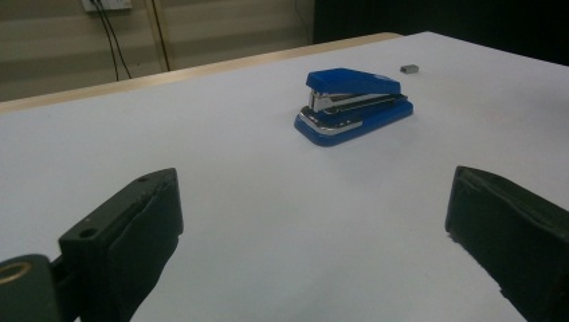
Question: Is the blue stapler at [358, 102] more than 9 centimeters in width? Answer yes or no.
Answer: no

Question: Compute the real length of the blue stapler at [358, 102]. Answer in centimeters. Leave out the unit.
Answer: 11.2

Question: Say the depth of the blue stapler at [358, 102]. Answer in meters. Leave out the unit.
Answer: 0.295

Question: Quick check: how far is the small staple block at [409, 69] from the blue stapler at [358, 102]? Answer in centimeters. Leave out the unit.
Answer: 18.4

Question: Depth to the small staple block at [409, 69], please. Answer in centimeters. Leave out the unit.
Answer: 42.3

